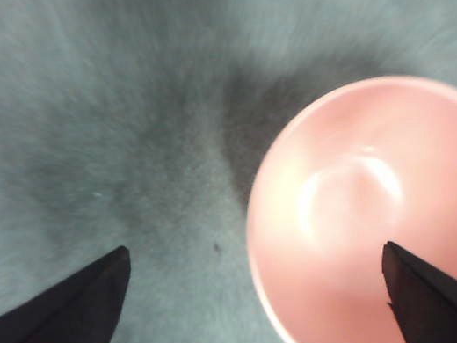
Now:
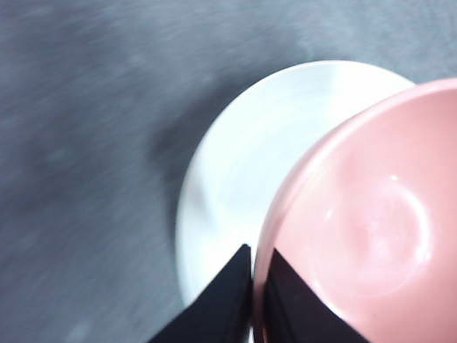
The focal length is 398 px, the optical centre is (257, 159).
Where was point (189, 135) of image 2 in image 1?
out of view
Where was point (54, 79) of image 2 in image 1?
out of view
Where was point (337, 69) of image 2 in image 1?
out of view
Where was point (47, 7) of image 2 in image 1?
out of view
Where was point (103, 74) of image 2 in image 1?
out of view
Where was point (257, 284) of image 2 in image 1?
on the gripper
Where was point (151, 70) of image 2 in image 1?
out of view
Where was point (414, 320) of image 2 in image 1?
out of view
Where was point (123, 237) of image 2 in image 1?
out of view
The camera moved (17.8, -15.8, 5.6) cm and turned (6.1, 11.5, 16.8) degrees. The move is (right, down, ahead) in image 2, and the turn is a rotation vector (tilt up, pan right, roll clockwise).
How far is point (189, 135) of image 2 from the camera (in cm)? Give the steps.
Match in image 1: out of view, so can't triangulate
Depth ≈ 23.8 cm
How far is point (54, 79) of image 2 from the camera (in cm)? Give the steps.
Match in image 1: out of view, so can't triangulate
Depth ≈ 22.3 cm
